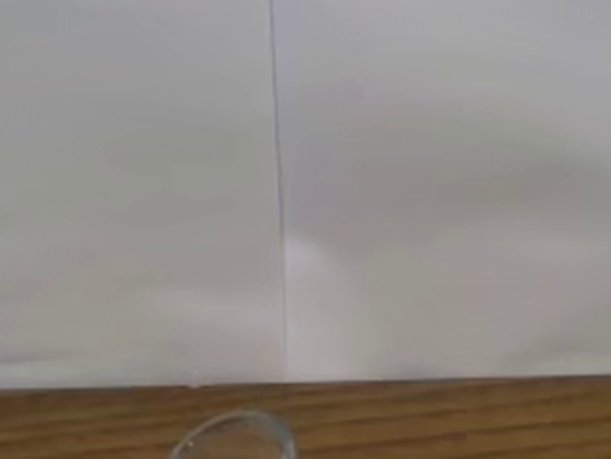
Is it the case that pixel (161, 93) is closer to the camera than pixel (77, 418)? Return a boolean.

True

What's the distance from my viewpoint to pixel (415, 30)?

23.6 centimetres.

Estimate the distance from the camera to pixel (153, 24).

23.6 centimetres.

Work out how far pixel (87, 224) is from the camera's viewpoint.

26.8 centimetres.

